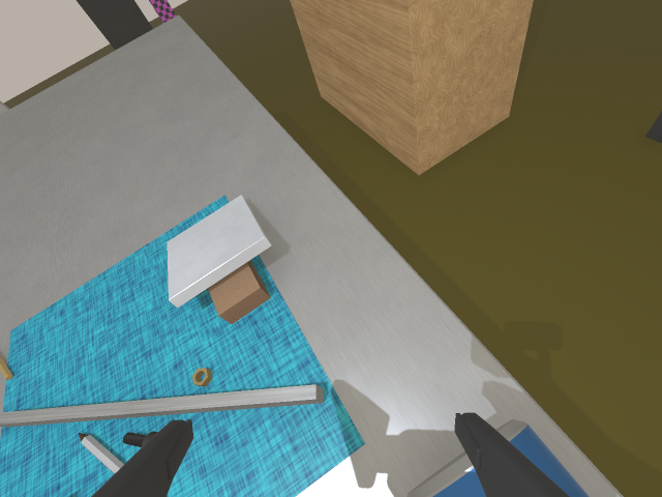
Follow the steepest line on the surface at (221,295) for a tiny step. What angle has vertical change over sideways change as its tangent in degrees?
0 deg.
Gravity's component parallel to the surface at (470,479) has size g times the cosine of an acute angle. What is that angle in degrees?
83 deg.
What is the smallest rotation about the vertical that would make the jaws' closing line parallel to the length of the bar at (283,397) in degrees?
0 deg.
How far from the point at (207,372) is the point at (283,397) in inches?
3.1 in.
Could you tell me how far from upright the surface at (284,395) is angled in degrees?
90 deg.
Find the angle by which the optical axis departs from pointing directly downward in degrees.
36 deg.
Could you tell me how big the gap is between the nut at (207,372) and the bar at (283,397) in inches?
0.4 in.
